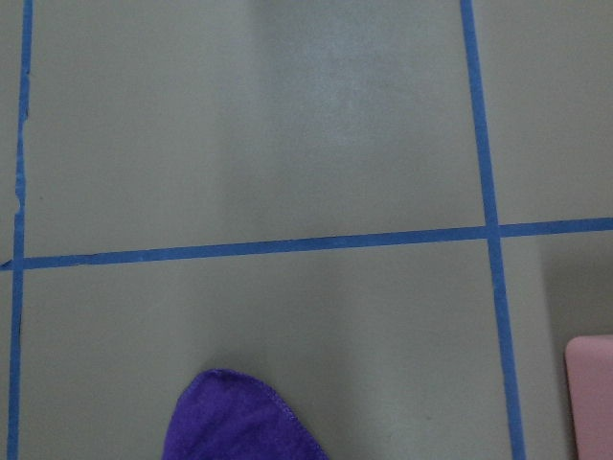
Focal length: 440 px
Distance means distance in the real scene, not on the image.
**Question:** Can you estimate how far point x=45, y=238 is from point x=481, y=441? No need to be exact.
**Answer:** About 40 cm

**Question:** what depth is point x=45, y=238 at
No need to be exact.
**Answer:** About 39 cm

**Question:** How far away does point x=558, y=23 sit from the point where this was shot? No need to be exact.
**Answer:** About 36 cm

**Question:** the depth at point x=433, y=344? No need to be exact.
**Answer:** About 34 cm

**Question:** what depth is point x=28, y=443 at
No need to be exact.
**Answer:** About 37 cm

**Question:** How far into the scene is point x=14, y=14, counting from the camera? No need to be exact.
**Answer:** About 42 cm

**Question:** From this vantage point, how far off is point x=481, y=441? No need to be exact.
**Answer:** About 33 cm

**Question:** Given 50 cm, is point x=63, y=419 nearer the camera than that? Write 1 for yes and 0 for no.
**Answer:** 1

